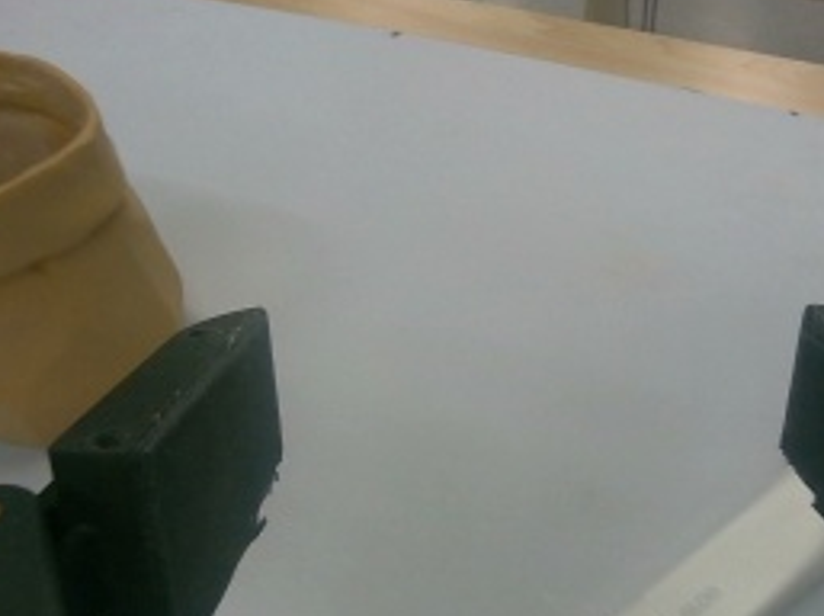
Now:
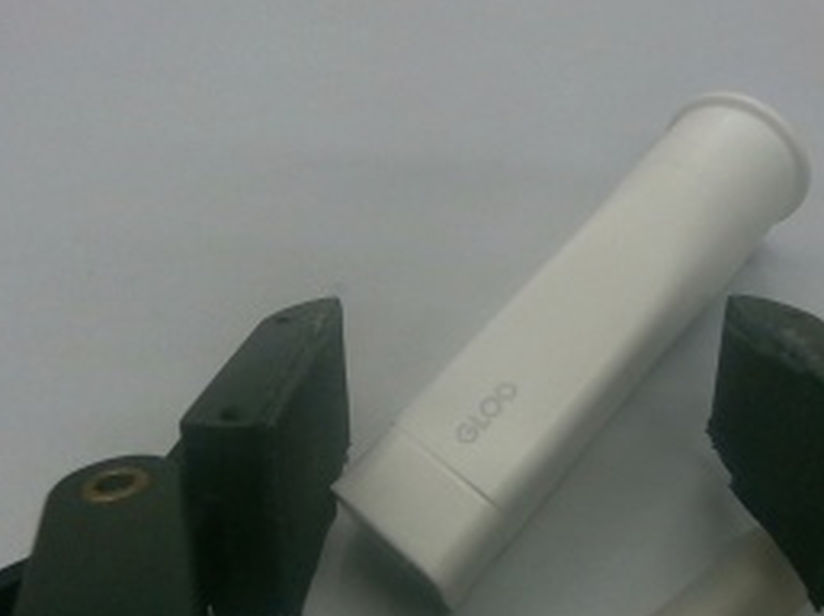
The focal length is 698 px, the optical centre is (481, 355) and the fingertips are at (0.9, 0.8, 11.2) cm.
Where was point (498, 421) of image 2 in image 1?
[708, 610]
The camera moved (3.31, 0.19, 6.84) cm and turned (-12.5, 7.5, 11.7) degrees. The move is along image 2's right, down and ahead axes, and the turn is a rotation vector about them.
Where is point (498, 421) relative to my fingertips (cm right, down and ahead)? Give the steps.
Same point in image 1: (708, 610)
Lens distortion: small
Without the rotation = (708, 610) rotated by (12.5, -7.5, -11.7) degrees = (631, 405)
Shift in x = 631 - 498 = 133 px
Pixels from centre = 631 - 481 = 150 px
Depth = (focal length * move right - pixels from centre * move ahead) / shift = (698 * 3.31 - 150 * 6.84) / 133 = (2310.38 - 1026) / 133 = 1284.38 / 133 = 9.7 cm
Right of the camera = (x - centre x) * depth / focal length = (498 - 481) * 9.7 / 698 = 0.2 cm
Down from the camera = (y - centre y) * depth / focal length = (421 - 355) * 9.7 / 698 = 0.9 cm
From the fingertips = (right, down, depth) - fingertips = (0.2, 0.9, 9.7) - (0.9, 0.8, 11.2) = (-0.7, 0.1, -1.5) cm
Would closing now pinch that exact spot? yes
